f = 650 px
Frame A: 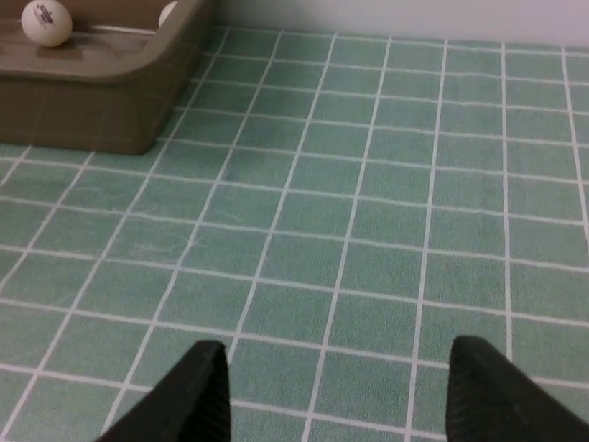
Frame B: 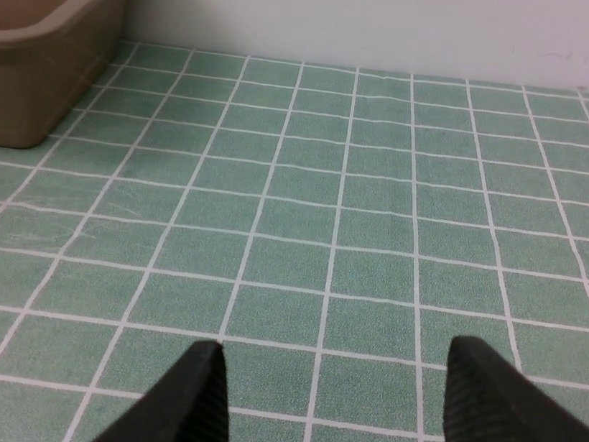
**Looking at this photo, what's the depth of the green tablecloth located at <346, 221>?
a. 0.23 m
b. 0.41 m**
b.

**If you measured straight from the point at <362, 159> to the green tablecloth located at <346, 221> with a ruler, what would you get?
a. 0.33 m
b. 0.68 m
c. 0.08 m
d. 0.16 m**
c.

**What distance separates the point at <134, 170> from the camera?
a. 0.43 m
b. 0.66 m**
a.

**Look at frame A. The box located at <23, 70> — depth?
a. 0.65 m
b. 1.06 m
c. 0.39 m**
c.

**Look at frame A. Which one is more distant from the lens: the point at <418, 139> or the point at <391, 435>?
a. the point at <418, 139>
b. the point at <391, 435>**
a.

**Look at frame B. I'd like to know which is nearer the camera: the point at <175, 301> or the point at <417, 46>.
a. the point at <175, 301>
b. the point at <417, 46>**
a.

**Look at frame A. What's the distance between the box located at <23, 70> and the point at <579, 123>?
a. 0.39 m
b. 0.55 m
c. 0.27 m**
a.

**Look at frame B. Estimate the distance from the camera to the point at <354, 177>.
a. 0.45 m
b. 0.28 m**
a.

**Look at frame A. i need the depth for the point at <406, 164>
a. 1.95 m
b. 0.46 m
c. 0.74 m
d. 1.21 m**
b.

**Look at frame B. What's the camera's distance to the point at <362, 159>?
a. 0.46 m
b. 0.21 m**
a.

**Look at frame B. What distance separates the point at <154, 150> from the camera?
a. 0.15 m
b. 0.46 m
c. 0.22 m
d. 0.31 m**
b.

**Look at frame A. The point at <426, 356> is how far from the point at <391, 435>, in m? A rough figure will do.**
0.05 m

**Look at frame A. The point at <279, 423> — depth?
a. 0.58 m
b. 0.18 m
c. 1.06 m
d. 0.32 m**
d.

